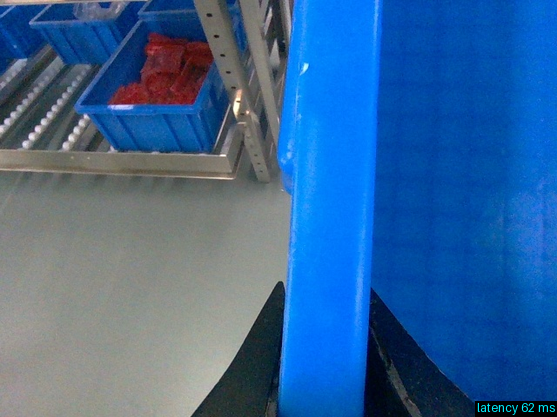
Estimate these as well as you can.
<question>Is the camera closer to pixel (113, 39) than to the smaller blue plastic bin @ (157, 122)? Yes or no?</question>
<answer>no</answer>
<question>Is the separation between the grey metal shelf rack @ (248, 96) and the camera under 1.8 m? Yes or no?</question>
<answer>yes</answer>
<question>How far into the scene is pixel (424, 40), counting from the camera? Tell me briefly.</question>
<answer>Roughly 0.239 m from the viewpoint.</answer>
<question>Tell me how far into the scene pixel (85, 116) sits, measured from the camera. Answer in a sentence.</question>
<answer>It's 1.291 m away.</answer>
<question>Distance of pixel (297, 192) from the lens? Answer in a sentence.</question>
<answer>I'd estimate 0.069 m.</answer>
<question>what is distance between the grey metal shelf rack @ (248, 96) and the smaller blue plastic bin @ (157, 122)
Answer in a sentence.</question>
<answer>The distance is about 0.259 m.</answer>
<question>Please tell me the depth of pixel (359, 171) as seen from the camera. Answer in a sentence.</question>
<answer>The camera is 0.069 m from pixel (359, 171).</answer>
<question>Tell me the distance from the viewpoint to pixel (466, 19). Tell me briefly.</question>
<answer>Depth: 0.236 m.</answer>
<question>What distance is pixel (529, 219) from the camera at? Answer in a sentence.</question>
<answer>It's roughly 0.217 m from the lens.</answer>
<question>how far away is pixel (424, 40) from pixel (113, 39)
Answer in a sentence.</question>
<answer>The distance is about 1.406 m.</answer>
